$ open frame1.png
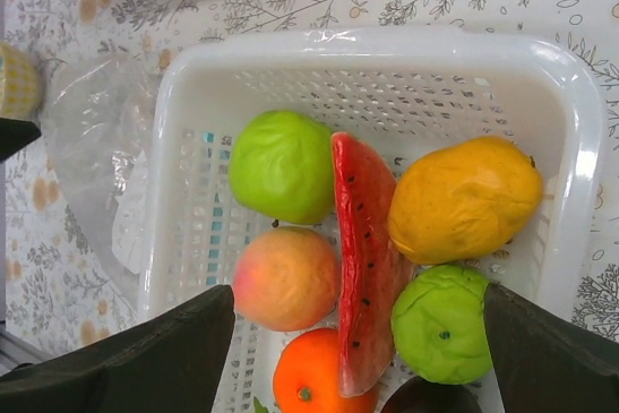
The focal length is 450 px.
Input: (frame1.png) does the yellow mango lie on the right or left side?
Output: Right
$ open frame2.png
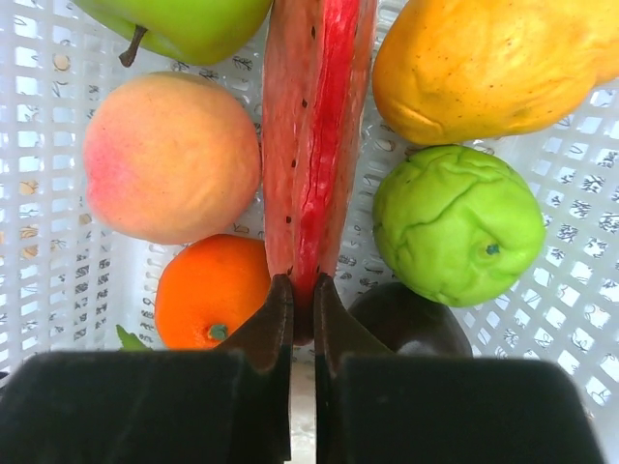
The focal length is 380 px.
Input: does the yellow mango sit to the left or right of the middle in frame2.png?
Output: Right
